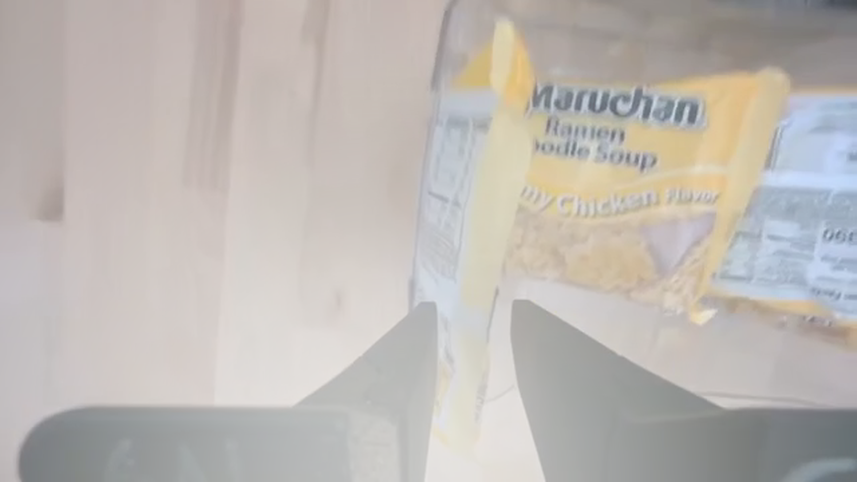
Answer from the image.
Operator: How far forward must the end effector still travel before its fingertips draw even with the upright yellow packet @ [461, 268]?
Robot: About 1.0 centimetres along the axis.
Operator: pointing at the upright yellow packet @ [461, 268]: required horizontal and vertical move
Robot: That's 0.2 centimetres to the left and 0.9 centimetres up.
